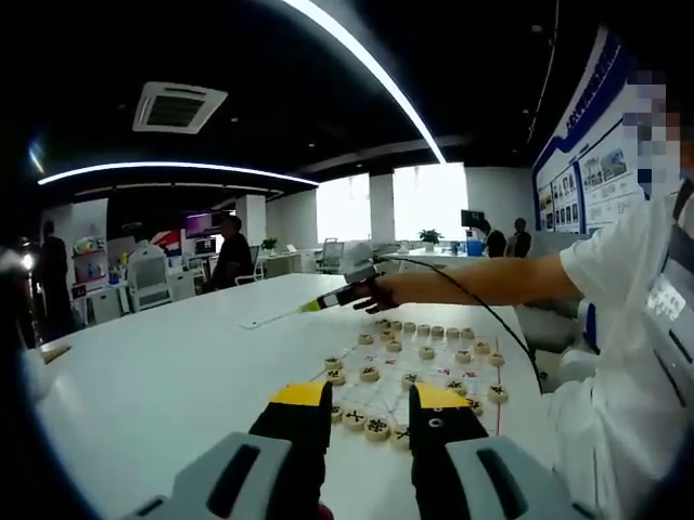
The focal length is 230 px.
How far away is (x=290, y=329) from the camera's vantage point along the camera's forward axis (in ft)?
1.626

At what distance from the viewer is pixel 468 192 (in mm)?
4114

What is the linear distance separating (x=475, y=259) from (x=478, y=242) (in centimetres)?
30.1

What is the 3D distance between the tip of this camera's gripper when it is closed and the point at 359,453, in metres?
0.123

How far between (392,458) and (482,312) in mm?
479

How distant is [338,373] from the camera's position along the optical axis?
0.301 metres

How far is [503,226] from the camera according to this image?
3.855 meters

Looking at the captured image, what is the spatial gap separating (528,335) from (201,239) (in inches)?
144.07

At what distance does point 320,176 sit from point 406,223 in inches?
102.59

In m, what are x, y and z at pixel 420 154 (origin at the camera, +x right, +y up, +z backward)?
(1.187, 2.624, -4.194)

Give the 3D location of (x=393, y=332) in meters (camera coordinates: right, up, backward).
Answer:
(0.061, -0.107, -0.464)

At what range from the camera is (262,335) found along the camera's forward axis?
1.519ft

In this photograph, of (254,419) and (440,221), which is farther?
(440,221)

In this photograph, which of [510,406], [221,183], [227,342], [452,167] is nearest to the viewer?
[510,406]

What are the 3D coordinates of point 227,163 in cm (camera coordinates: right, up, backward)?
(-257.8, 221.9, -338.7)

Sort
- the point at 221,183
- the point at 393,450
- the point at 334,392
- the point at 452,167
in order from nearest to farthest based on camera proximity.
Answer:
the point at 393,450
the point at 334,392
the point at 452,167
the point at 221,183

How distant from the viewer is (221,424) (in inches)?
7.53

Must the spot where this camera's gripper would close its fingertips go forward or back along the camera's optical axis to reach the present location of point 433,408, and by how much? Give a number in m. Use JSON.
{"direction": "back", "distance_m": 0.039}

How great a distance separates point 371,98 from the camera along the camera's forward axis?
2.316m

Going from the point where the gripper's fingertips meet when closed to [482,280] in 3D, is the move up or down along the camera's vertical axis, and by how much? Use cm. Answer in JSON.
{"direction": "up", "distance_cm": 5.0}

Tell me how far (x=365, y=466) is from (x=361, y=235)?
5407mm

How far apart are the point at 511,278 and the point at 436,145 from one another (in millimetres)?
3702

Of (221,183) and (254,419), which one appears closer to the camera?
(254,419)

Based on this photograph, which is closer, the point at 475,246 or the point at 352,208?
the point at 475,246

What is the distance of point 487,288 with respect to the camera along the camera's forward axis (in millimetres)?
386

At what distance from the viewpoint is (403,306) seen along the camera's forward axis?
2.114 feet

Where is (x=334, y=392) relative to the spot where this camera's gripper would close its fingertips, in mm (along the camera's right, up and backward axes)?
(-35, -96, -148)
